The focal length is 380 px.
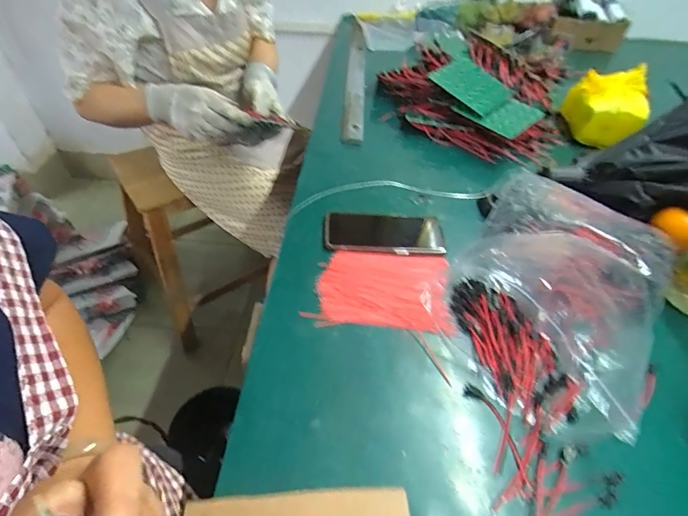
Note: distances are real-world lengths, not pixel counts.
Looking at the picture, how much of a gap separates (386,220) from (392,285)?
119 millimetres

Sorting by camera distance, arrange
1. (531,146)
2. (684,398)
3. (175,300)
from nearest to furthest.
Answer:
(684,398) → (531,146) → (175,300)

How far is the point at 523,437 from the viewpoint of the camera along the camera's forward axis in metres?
0.351

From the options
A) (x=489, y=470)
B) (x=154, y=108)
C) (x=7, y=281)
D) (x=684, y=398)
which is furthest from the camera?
(x=154, y=108)

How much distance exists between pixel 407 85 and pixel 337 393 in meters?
0.678

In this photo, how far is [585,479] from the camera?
329mm

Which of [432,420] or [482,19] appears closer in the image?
[432,420]

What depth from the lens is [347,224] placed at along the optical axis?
0.530 metres

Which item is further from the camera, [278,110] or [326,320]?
[278,110]

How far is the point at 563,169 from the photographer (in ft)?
2.016

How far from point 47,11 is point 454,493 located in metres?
1.821

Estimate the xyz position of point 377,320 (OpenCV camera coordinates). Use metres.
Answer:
(0.037, 0.070, 0.429)

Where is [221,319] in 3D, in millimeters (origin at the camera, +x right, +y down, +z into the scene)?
(-402, 202, 1251)

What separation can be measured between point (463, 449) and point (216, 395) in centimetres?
68.1

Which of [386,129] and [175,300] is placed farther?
[175,300]

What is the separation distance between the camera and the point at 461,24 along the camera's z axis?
1074mm

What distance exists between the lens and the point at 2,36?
1.332 m

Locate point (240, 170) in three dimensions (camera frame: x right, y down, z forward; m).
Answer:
(-0.238, -0.201, 0.876)

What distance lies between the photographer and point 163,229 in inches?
37.41

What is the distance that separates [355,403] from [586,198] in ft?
1.395

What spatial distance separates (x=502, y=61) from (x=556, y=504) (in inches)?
29.65

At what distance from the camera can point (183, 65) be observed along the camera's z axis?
0.724 meters

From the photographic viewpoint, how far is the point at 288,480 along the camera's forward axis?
30.7 centimetres
